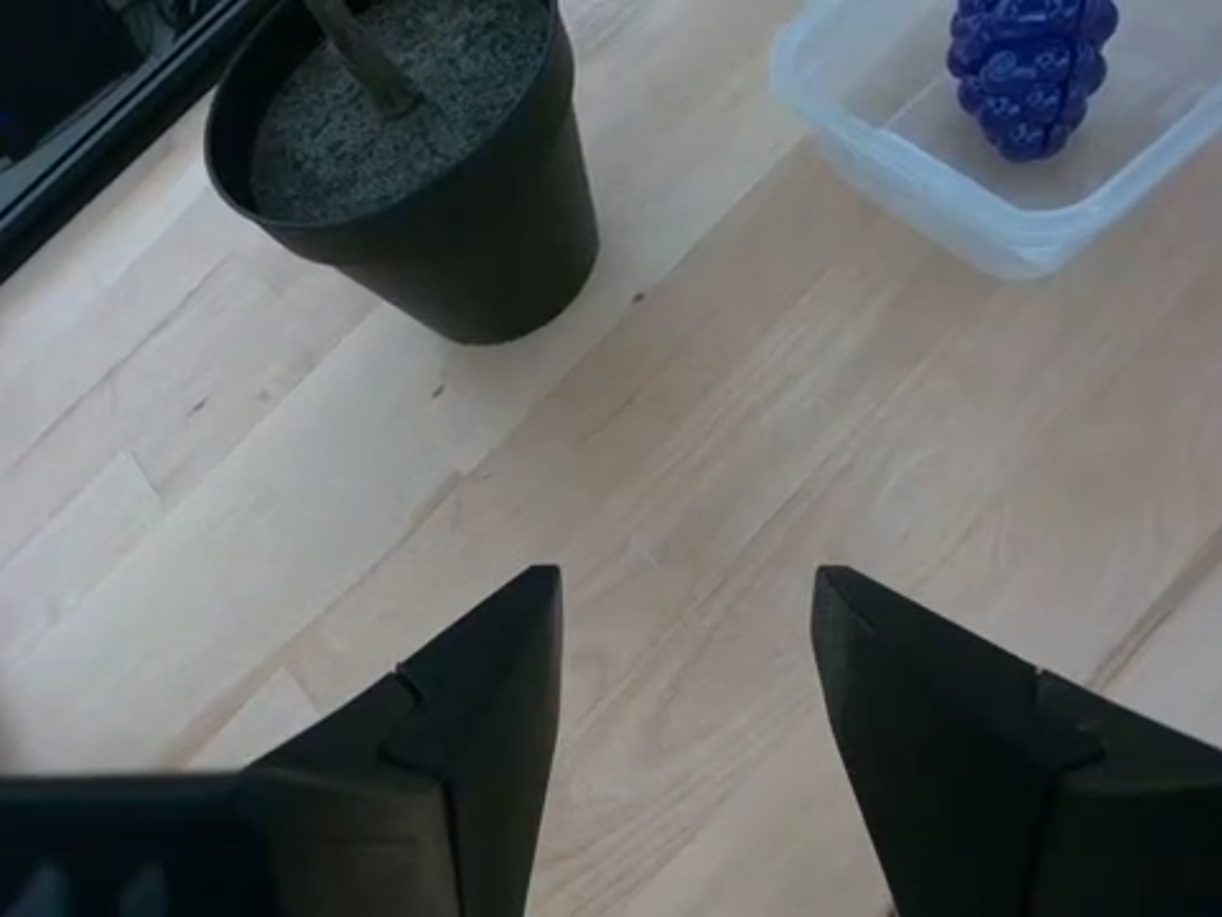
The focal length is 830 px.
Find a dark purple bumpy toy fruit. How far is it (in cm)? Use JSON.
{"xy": [1027, 42], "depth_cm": 25.0}
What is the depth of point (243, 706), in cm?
28.7
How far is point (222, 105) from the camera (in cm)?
26.7
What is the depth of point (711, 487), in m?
0.267
